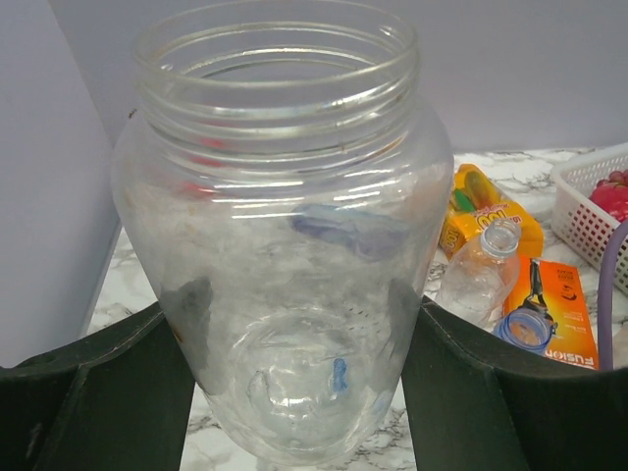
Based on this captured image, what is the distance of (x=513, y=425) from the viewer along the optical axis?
0.188ft

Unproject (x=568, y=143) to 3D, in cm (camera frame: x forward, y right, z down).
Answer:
(79.1, 52.4, -20.1)

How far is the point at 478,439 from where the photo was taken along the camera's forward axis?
0.070 m

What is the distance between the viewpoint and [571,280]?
52.6 cm

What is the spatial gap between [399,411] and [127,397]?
399 millimetres

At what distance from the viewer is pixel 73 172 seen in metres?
0.549

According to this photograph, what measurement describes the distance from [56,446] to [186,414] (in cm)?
6.2

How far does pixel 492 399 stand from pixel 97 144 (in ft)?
2.341

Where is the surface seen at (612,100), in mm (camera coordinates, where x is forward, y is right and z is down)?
(725, 565, -266)

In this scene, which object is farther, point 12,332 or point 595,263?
point 595,263

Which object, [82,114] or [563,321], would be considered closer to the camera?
[563,321]

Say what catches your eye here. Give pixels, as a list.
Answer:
- clear jar (280, 177)

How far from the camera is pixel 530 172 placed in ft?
2.403

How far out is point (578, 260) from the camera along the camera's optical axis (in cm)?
58.0

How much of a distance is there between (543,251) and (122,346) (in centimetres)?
64.4

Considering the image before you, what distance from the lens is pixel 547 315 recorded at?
19.20 inches

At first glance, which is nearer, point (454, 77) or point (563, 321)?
point (563, 321)

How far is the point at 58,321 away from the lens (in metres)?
0.490
